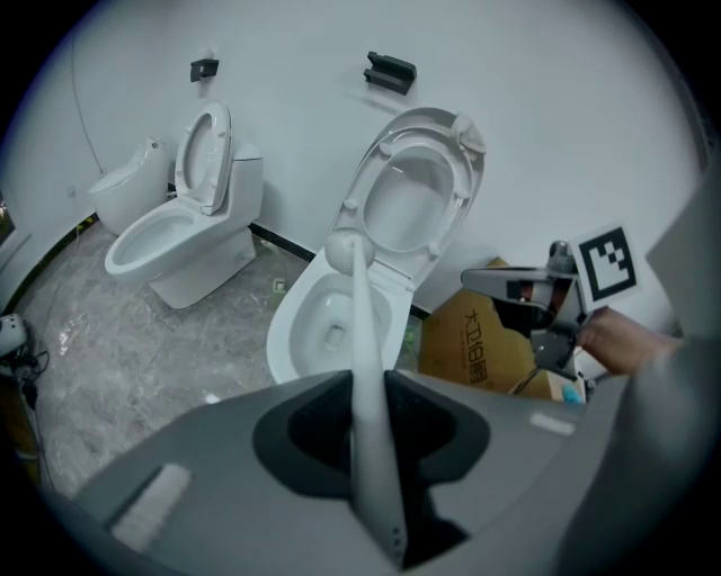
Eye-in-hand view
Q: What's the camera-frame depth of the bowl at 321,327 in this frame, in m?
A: about 0.654 m
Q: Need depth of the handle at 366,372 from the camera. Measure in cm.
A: about 10.0 cm
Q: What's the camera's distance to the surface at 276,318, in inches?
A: about 15.1 in
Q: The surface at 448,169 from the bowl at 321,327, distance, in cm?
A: about 69.2 cm
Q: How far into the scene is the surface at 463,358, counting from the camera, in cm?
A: about 62.9 cm
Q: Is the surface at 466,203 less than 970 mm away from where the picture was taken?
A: yes
